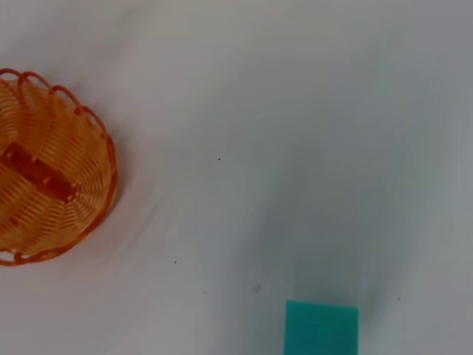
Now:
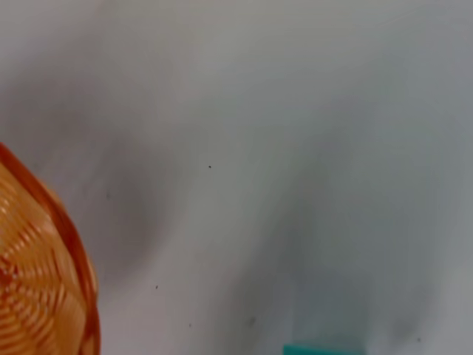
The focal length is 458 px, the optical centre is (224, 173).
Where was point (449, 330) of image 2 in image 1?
[424, 294]
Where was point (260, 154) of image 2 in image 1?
[262, 148]
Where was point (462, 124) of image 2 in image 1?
[433, 121]
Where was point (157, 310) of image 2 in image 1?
[175, 283]
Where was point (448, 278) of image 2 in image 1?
[423, 250]
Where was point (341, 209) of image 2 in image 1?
[332, 194]
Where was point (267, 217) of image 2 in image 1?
[268, 202]
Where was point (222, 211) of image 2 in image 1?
[230, 197]
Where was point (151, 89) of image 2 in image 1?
[166, 93]
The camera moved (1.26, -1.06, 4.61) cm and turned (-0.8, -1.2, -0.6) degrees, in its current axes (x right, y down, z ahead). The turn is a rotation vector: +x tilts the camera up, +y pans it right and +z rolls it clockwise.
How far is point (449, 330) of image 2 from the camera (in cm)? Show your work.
Same point in image 1: (424, 294)
Lens distortion: small
Without the rotation = (424, 294) rotated by (0.8, 1.2, 0.6) degrees = (434, 290)
Disparity in y = 290 - 330 = -40 px
Pixels from centre = 290 - 173 = 117 px
Depth = (focal length * move down - pixels from centre * move ahead) / disparity = (458 * (-1.06) - 117 * 4.61) / (-40) = (-485.48 - 539.37) / (-40) = -1024.85 / (-40) = 25.6 cm
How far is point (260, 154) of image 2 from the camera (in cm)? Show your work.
Same point in image 1: (262, 148)
Lens distortion: small
Without the rotation = (262, 148) rotated by (0.8, 1.2, 0.6) degrees = (272, 142)
Disparity in x = 272 - 260 = 12 px
Pixels from centre = 272 - 224 = 48 px
Depth = (focal length * move right - pixels from centre * move ahead) / disparity = (458 * 1.26 - 48 * 4.61) / 12 = (577.08 - 221.28) / 12 = 355.8 / 12 = 29.7 cm
